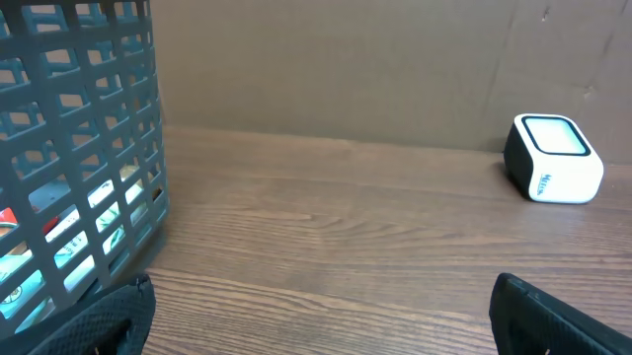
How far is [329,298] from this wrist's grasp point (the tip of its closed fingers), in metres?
0.218

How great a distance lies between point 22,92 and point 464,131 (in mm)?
596

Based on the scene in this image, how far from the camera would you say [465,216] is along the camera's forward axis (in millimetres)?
412

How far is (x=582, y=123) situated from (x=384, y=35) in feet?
1.199

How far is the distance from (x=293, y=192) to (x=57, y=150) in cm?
29.6

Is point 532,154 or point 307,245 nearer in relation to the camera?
point 307,245

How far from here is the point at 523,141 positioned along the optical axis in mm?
449

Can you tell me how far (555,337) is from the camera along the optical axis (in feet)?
0.215

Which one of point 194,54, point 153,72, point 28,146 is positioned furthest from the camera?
point 194,54

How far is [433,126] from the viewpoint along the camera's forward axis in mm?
591

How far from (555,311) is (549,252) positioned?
357 mm

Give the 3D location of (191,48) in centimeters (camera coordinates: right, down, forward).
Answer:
(-24.5, -25.2, 62.1)

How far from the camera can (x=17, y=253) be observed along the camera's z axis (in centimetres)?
18.0

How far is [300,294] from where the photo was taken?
0.993ft

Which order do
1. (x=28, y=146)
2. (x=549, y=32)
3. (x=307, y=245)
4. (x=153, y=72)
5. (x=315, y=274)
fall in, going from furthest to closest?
(x=549, y=32) → (x=307, y=245) → (x=315, y=274) → (x=153, y=72) → (x=28, y=146)

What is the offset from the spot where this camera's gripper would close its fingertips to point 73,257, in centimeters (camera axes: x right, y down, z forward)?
(-16.0, 1.9, 11.5)

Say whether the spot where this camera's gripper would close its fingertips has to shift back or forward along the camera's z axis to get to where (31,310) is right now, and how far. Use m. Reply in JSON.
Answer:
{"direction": "forward", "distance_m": 0.089}

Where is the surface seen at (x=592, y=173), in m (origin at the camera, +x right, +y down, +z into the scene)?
(0.359, -0.007, 0.414)

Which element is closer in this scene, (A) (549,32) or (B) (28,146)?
(B) (28,146)

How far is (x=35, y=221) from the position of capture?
7.04 inches

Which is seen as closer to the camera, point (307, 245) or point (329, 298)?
point (329, 298)

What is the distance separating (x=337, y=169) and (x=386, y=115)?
0.163 metres

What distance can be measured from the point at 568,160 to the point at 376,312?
339 millimetres

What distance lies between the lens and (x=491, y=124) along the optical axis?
56.7 centimetres

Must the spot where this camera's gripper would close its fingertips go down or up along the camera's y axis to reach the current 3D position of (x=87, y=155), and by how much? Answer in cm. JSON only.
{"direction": "up", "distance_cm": 4.9}

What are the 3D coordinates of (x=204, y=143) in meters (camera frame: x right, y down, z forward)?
(-0.210, -0.065, 0.599)

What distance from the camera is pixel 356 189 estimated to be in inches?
18.25
